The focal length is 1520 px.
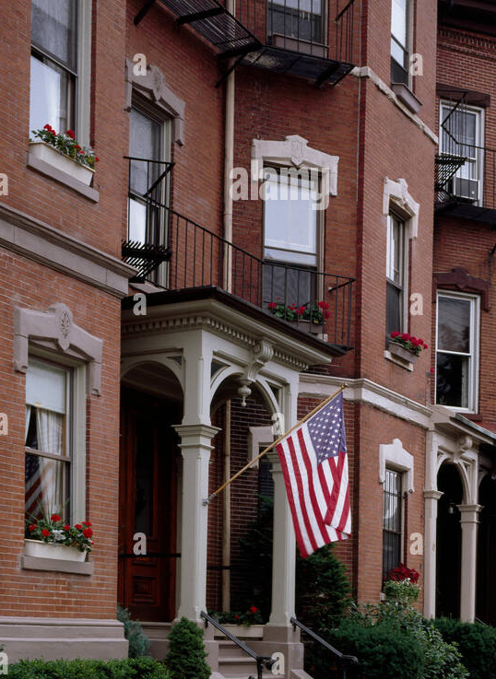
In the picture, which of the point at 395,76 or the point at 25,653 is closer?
the point at 25,653

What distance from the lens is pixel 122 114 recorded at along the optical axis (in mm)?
15799

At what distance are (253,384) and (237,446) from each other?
2052 mm

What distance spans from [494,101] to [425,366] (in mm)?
6505

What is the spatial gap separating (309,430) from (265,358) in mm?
1491

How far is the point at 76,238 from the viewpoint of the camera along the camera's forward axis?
14.5m

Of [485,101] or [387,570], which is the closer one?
[387,570]

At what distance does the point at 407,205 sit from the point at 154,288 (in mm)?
6981

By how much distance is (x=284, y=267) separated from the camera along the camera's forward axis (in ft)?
68.8

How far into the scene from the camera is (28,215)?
44.5ft

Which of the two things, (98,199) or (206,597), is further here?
(206,597)

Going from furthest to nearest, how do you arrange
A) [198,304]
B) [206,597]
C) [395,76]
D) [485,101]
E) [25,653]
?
[485,101], [395,76], [206,597], [198,304], [25,653]

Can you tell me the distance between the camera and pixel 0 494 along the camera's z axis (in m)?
13.0

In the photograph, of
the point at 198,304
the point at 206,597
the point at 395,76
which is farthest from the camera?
the point at 395,76

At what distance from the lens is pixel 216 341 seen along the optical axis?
1673 centimetres

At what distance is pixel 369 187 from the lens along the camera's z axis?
21.7 meters

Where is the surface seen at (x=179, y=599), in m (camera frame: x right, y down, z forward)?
(-0.73, 2.78, 16.53)

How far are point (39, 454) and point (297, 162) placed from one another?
27.2 feet

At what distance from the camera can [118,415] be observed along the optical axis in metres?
15.7

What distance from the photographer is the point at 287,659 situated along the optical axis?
58.6 feet

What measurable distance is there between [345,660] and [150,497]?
3.11 m

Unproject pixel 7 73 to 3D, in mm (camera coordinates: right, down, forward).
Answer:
(-2130, -2358, 13348)

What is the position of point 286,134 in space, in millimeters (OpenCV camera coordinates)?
(537, -2891, 21198)
